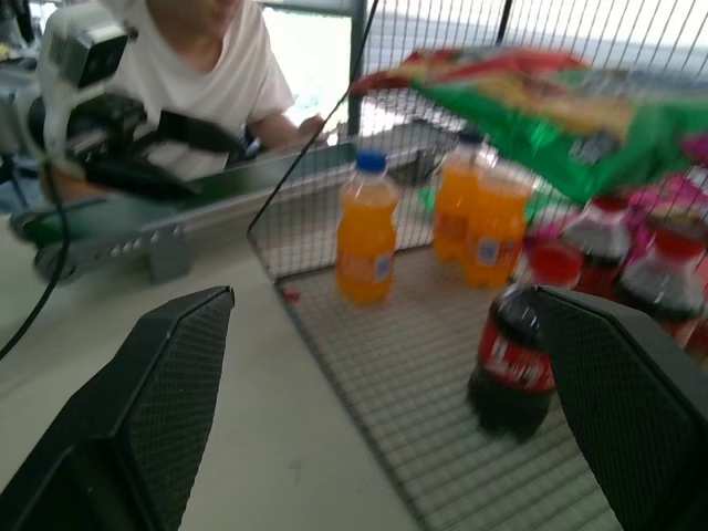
In this photo, of the surface at <642, 365> and the surface at <184, 92>, the one closer to the camera is the surface at <642, 365>.
For the surface at <583, 241> versus the surface at <342, 281>, closer to the camera is the surface at <583, 241>.
Of the surface at <605, 385> and the surface at <190, 87>, the shallower in depth is the surface at <605, 385>.
The surface at <526, 458> is at a depth of 32.4 centimeters.
